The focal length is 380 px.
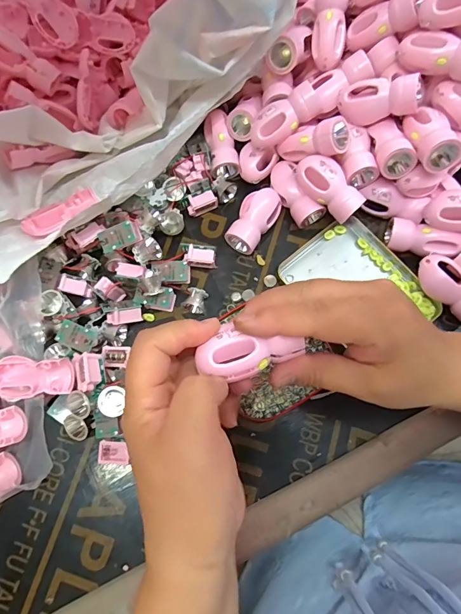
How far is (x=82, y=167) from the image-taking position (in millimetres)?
354

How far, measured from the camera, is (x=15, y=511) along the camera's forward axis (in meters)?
0.310

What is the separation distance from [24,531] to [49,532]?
20 mm

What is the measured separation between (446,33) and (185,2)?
20.9 centimetres

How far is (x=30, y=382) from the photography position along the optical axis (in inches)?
12.08

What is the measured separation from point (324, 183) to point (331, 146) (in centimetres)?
3.1

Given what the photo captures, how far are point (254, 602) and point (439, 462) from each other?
225 mm

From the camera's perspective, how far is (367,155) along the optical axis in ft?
1.115

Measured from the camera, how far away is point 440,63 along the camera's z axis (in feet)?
1.004

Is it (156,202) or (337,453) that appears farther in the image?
(156,202)

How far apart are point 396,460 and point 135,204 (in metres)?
0.322

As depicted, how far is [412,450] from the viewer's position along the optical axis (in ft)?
1.008

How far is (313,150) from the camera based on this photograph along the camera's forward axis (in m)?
0.341

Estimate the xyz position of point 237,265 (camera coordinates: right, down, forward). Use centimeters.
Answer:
(0.7, -4.0, 36.8)

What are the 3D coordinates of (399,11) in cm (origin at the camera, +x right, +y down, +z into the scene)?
(14.0, -24.5, 31.6)

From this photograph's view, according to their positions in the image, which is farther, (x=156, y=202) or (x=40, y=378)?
(x=156, y=202)

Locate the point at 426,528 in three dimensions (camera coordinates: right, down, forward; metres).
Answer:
(0.159, 0.180, 0.310)

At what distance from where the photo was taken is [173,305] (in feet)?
1.166

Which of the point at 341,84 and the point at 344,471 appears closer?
the point at 344,471

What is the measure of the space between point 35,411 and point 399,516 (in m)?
0.320

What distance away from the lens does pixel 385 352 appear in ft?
0.707
